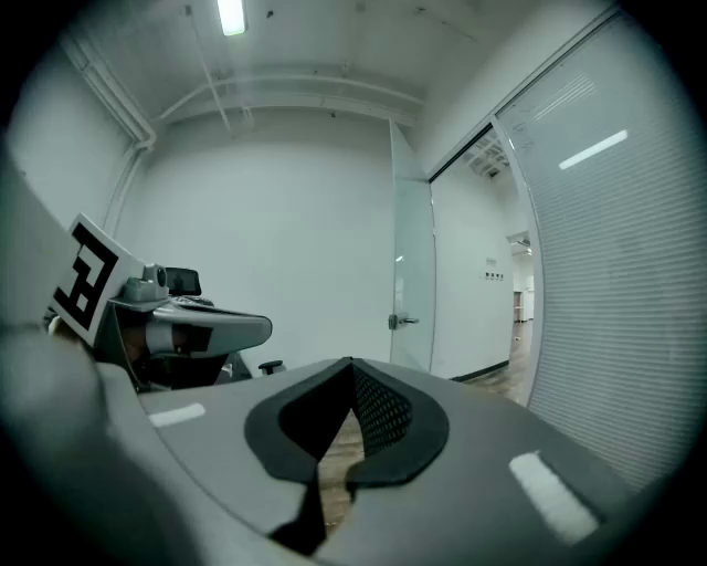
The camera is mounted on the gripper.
In terms of distance to the camera, between the spot at x=445, y=165 and the door at x=410, y=276 the larger belongs to the spot at x=445, y=165.
Measured from the camera, the spot at x=450, y=350 is 171 centimeters away.
Of the two, the spot at x=454, y=142 and the spot at x=298, y=181, the farther is the spot at x=298, y=181.
In camera coordinates, the spot at x=466, y=279 has a depth of 180 centimeters.
The spot at x=407, y=284 has a depth from the camera of 84 centimeters.
The distance between the lens and the spot at x=336, y=327 is 144 centimeters.
